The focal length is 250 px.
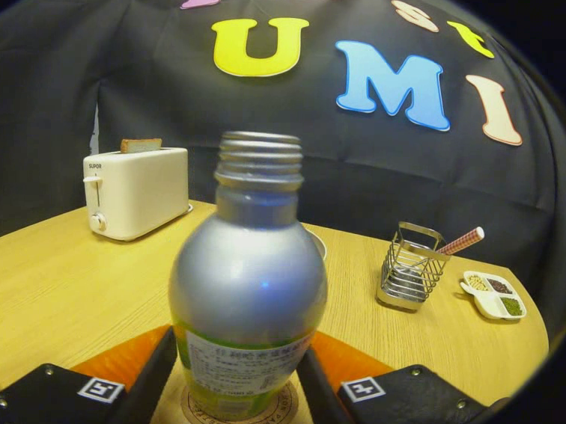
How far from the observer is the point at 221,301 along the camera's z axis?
6.7cm

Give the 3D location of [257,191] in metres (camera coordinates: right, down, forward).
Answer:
(-0.008, -0.007, 0.074)

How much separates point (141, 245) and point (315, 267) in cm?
37.3

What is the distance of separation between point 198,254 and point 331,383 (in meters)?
0.083

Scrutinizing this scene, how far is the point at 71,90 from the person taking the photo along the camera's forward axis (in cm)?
59.4

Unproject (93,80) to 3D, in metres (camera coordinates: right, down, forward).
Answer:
(-0.770, -0.711, 0.677)

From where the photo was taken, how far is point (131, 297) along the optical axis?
23.0 centimetres

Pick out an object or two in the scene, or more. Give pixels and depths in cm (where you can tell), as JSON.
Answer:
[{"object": "toaster", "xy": [136, 191], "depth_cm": 36.7}, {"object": "pale round vessel", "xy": [318, 243]}, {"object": "table", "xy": [51, 285], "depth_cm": 21.7}, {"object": "small divided dish", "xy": [494, 293]}, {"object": "coaster", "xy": [239, 419]}, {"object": "wire holder", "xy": [409, 269]}]

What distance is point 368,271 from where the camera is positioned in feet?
1.144

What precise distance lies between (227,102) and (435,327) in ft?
2.518

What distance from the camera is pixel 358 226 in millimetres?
627

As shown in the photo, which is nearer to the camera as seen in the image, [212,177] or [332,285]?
[332,285]

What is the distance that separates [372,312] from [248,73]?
74.1cm

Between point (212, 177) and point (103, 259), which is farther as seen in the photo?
point (212, 177)

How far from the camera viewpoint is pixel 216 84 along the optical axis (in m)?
0.652

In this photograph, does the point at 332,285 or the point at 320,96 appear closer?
the point at 332,285

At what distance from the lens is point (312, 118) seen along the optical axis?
61.0 centimetres

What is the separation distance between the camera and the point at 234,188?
7.5 cm
